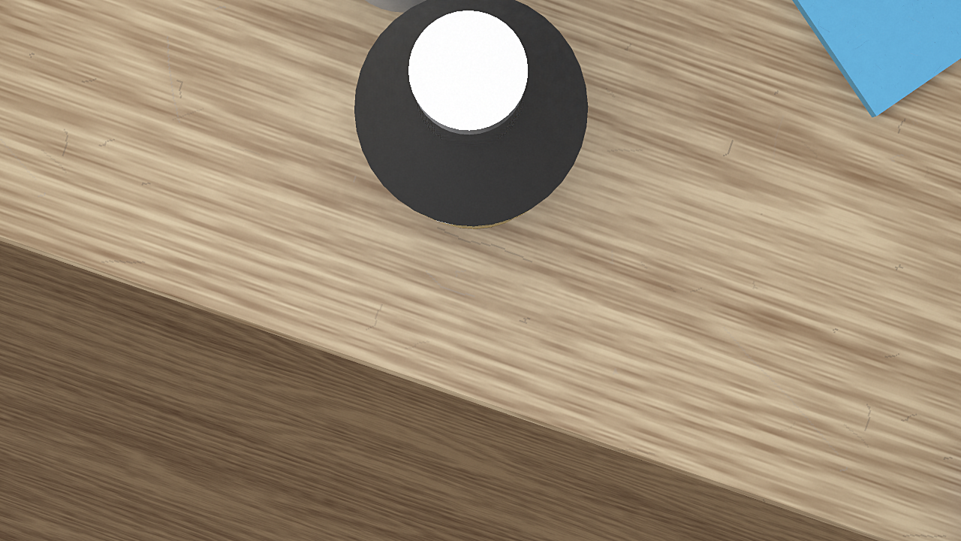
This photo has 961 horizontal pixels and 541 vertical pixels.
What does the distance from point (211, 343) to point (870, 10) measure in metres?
1.048

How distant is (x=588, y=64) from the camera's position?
69.5cm

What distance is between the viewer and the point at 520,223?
0.697m

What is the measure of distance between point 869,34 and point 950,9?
0.123 ft

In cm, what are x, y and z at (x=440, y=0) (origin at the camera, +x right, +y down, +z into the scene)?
(-1.3, -8.7, 50.4)

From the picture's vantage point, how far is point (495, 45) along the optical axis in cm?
39.5

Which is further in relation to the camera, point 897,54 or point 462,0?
point 897,54

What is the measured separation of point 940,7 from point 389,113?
314 mm

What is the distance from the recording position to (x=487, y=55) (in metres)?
0.395

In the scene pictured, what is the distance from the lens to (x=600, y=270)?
0.697 meters

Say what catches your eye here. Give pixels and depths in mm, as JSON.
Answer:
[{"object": "bottle", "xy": [471, 110], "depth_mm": 395}]

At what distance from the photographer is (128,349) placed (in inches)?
63.57

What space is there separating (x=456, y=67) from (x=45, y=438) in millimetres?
1318

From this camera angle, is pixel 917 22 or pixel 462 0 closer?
pixel 462 0

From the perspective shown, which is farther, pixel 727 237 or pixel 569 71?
pixel 727 237

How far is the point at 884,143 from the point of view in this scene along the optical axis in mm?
696

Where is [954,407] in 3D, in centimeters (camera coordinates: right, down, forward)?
(21.1, 6.1, 69.8)

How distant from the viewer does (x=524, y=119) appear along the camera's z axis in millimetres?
463
